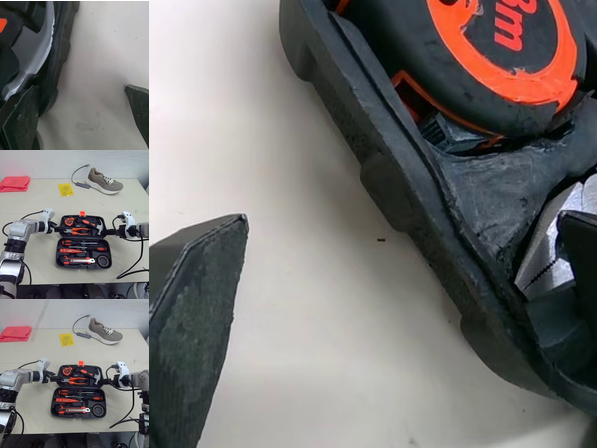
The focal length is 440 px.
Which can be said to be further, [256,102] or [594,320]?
[256,102]

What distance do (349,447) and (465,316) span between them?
0.137ft

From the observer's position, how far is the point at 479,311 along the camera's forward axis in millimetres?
103

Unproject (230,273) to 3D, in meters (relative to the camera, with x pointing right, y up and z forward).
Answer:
(-0.029, -0.010, 0.090)

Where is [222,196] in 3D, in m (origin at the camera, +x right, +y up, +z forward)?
(-0.037, 0.007, 0.110)

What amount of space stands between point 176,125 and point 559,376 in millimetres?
109

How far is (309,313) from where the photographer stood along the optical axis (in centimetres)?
10.9

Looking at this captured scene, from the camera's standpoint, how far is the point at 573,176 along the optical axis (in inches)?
5.01

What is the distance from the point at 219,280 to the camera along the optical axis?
0.275ft

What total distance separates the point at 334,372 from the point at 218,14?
101 millimetres

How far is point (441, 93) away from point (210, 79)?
0.202ft

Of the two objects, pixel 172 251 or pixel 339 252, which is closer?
pixel 172 251

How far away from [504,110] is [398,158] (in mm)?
32

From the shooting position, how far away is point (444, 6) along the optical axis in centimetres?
10.3

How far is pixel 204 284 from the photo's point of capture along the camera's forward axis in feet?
0.252

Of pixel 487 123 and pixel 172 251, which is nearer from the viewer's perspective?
pixel 172 251

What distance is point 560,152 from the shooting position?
12.4 centimetres

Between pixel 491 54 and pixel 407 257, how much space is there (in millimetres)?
57

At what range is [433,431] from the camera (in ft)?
0.368

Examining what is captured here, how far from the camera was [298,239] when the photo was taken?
0.367 ft

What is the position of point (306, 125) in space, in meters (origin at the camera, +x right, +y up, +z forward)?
(-0.018, 0.027, 0.120)
